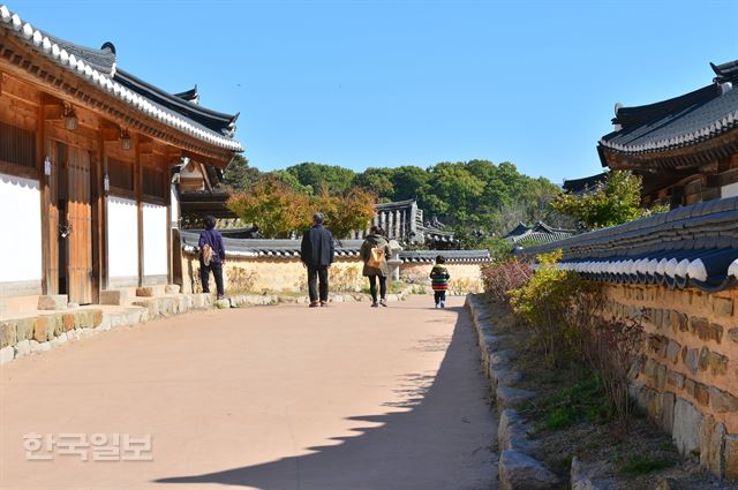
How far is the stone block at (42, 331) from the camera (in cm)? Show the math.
Edge pixels: (41, 316), (41, 342)
True size ≈ 31.6 cm
Size in pixels = 342 - 316 = 26 px
Focal length ≈ 810 px
Distance from the camera = focal length × true size / size in pixels = 810 × 31.6 / 26 = 984.5 cm
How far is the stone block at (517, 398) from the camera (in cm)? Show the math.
Edge pixels: (495, 394), (533, 395)
True size ≈ 29.6 cm
Size in pixels = √((533 - 495)² + (395 - 394)²) = 38 px
Distance from the camera = focal length × true size / size in pixels = 810 × 29.6 / 38 = 630.9 cm
